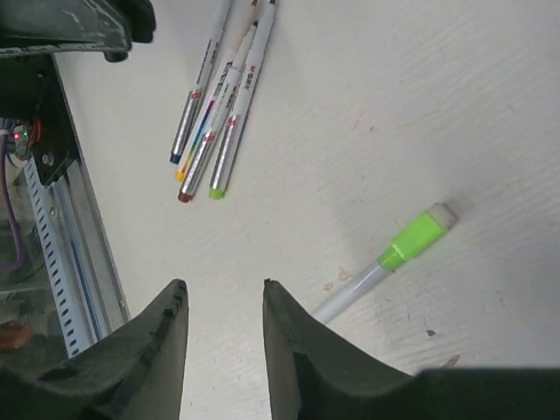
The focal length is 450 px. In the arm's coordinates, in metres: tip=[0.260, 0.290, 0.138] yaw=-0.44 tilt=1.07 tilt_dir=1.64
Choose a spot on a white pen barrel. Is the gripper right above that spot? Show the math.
White pen barrel: at (374, 274)
Where the gripper would land: (371, 269)
Offset right in the image ≈ 0.001 m
Offset up in the image ≈ -0.002 m
Image right, in the arm's axes = (cos(yaw), sin(yaw)) = (cos(-0.44), sin(-0.44)) = (0.905, -0.426)
Image up, in the arm's axes = (-sin(yaw), cos(yaw)) = (0.426, 0.905)
Move = offset right × image right + offset up × image up = 0.001 × (0.905, -0.426) + (-0.002) × (0.426, 0.905) = (0.000, -0.002) m
Goal = tip + move = (0.260, 0.290) + (0.000, -0.002) = (0.260, 0.288) m
Length of the move = √(0.000² + (-0.002)²) = 0.002 m
Lined up (within 0.02 m)? 0.002 < 0.02, so yes
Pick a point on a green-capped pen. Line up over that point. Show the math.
Green-capped pen: at (432, 222)
Where the gripper would land: (371, 269)
Offset right in the image ≈ 0.033 m
Offset up in the image ≈ 0.024 m
Image right, in the arm's axes = (cos(yaw), sin(yaw)) = (cos(-0.44), sin(-0.44)) = (0.905, -0.426)
Image up, in the arm's axes = (-sin(yaw), cos(yaw)) = (0.426, 0.905)
Move = offset right × image right + offset up × image up = 0.033 × (0.905, -0.426) + 0.024 × (0.426, 0.905) = (0.040, 0.008) m
Goal = tip + move = (0.260, 0.290) + (0.040, 0.008) = (0.300, 0.298) m
Length of the move = √(0.040² + 0.008²) = 0.041 m
Lined up before moving (within 0.02 m)? 0.041 ≥ 0.02, so no
